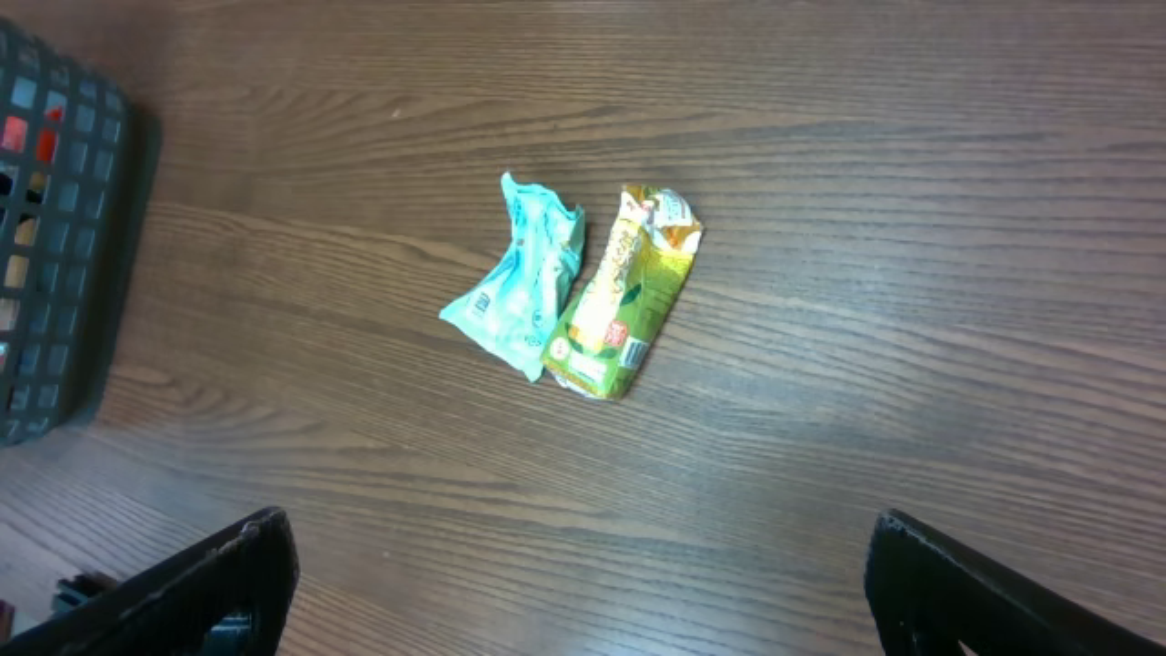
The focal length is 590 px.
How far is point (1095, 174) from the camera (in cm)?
33.1
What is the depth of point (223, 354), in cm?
53.4
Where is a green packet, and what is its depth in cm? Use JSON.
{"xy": [613, 317], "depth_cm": 36.7}
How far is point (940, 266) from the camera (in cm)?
35.1
